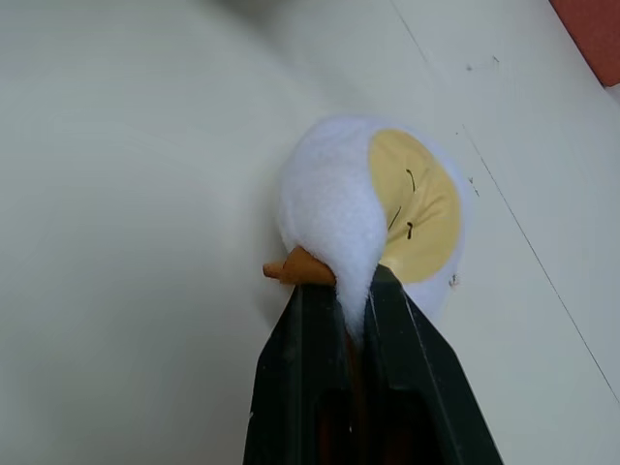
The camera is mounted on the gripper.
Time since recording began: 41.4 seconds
Please tell me the depth of the point at (574, 352) as seen from the camera. (in cm) Round it. Say it as you would aloud. Answer: twenty-one centimetres
Depth of the white egg toy seen at (373, 208) from the viewer? (in cm) Round it. Say it as you would aloud. Answer: eight centimetres
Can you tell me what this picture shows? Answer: A dark gripper is pinching a white and yellow plush toy over a pale surface, with part of a reddish object in the top right corner.
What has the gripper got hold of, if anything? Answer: A soft plush toy
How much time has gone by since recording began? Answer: 41.4 seconds
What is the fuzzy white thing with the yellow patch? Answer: It is a soft toy with a simple stitched face on its yellow patch.
